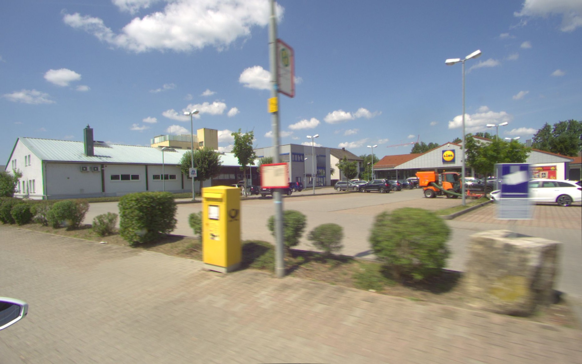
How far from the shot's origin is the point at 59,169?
31.2 metres

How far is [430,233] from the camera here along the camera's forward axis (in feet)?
12.7

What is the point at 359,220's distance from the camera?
37.8 ft

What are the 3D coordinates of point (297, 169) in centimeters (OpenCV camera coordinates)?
(138, -364, 6359)

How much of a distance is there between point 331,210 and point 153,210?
1025cm

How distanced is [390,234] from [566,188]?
63.0ft

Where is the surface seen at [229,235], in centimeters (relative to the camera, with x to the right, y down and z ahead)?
(-96, 72, 465)

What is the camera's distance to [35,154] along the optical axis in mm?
32418

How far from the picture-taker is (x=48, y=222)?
34.5ft

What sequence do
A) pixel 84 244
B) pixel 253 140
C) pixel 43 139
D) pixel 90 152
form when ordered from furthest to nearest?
pixel 43 139 → pixel 90 152 → pixel 253 140 → pixel 84 244

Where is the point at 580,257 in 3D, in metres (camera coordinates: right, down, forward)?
(5.48, 1.27, 5.64)

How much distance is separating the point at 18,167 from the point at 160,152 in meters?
17.2

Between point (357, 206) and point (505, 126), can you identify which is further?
point (505, 126)

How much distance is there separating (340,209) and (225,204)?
39.4ft

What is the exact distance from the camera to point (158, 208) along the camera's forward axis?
6.88 meters

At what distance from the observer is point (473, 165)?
67.5 feet

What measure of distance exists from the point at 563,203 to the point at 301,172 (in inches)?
1965

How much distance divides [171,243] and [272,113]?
4.38 meters

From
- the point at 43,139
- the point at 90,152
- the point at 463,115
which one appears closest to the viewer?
the point at 463,115

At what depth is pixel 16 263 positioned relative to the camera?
613 centimetres

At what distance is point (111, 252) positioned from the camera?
662 cm

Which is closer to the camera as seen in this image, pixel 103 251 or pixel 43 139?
pixel 103 251
